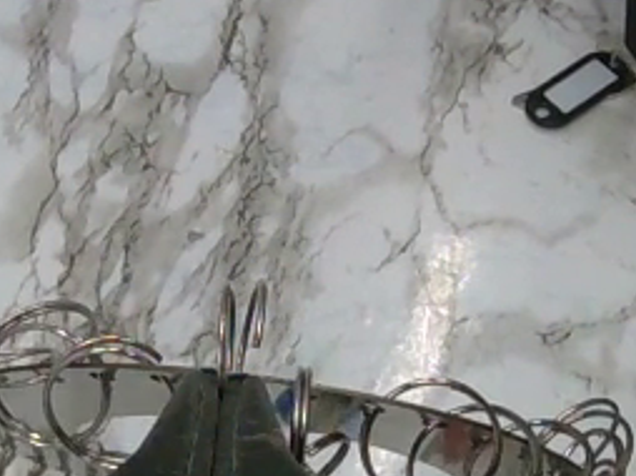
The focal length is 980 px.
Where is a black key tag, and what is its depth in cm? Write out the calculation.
Pixel: (597, 76)
Edge pixels: (529, 118), (621, 62)
Size in pixels = sqrt((621 - 529)^2 + (118 - 62)^2) = 108 px
Real size: about 4.8 cm
Distance from the camera = focal length * real size / size in pixels = 980 * 4.8 / 108 = 43.6 cm
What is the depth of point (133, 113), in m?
0.448
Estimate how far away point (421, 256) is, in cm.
39.7
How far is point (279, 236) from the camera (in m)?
0.410
